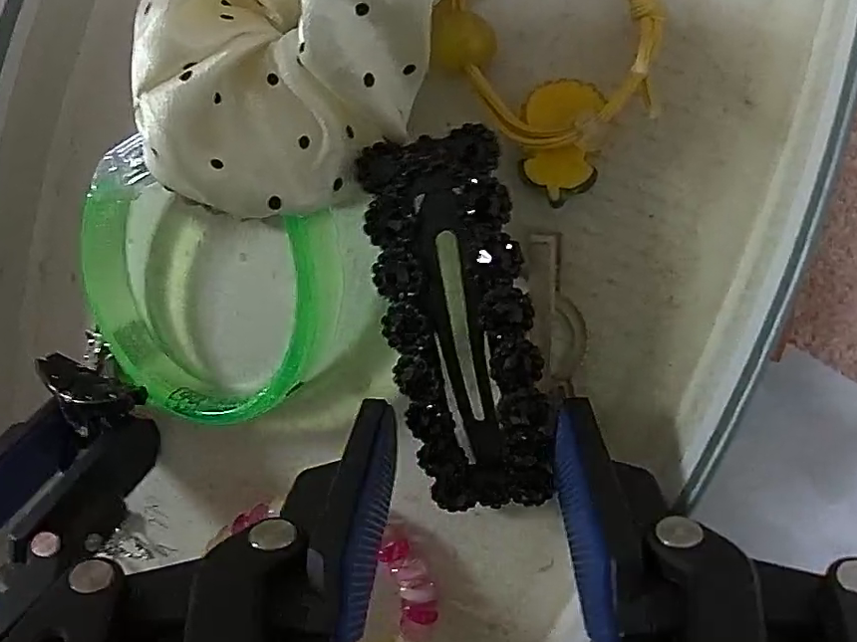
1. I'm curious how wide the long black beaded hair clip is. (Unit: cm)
2.8
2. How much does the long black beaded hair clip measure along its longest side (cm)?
7.5
